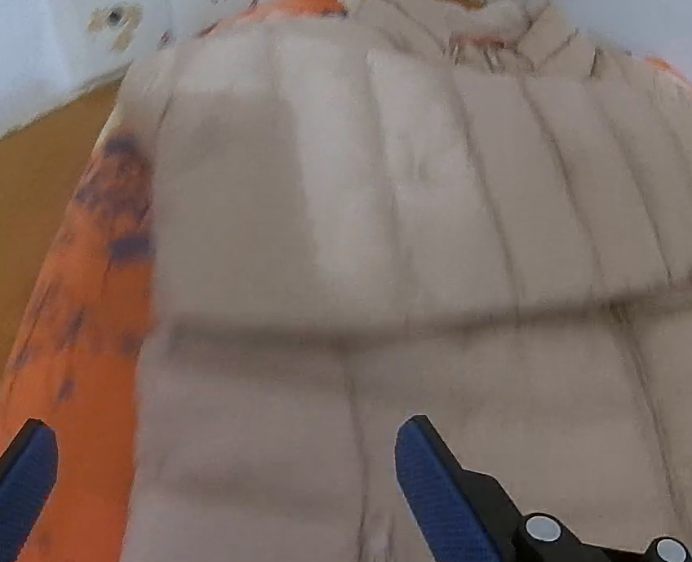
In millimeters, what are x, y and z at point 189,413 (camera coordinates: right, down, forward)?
(-46, 41, 144)

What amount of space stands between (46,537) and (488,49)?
0.368m

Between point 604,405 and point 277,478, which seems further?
point 604,405

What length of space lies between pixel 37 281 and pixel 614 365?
0.828 feet

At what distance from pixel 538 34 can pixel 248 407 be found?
0.323 m

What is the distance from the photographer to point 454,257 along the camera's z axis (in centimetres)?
20.7

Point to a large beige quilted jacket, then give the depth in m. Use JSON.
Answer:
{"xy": [432, 269], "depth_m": 0.200}

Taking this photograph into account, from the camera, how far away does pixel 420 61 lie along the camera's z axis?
28.4 cm

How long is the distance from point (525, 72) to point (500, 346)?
21.7 centimetres

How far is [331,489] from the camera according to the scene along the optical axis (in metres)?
0.139

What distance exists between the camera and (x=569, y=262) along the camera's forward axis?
0.714 ft

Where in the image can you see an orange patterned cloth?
(72, 318)

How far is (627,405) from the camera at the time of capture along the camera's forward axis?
0.577 ft

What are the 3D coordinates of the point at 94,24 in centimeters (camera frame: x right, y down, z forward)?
(-16.3, -18.3, 28.5)

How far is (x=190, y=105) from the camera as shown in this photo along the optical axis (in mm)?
229

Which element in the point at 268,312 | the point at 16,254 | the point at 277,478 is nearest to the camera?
the point at 277,478

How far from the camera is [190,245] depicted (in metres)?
0.178

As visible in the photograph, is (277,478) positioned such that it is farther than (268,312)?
No

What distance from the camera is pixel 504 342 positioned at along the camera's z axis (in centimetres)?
18.4
